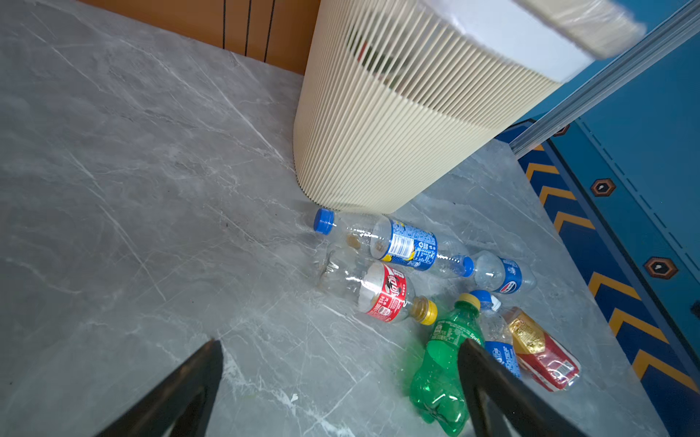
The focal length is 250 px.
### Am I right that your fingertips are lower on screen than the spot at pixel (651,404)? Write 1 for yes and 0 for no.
0.

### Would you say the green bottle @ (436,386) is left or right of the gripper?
Looks like right.

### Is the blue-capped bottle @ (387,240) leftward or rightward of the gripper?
The blue-capped bottle @ (387,240)? right.

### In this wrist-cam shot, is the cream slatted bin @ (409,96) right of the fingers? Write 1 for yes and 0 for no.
1

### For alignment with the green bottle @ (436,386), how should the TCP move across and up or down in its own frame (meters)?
The in-plane displacement from the gripper axis to the green bottle @ (436,386) amounts to 0.106 meters right and 0.189 meters down.

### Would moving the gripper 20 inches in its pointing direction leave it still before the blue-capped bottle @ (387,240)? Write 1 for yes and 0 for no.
0

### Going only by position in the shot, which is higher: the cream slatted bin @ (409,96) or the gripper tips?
The cream slatted bin @ (409,96) is higher in the shot.

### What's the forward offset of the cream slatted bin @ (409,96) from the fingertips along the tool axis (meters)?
It's 0.164 meters.

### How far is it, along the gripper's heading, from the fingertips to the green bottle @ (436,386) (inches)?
Looks like 3.9 inches.

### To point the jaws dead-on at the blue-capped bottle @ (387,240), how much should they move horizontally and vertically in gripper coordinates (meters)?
The gripper should go 0.064 meters right and 0.085 meters down.

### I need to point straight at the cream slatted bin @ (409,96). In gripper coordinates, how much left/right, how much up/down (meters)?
Aligning the claw with the cream slatted bin @ (409,96) in the end effector's frame takes 0.060 meters right and 0.078 meters up.

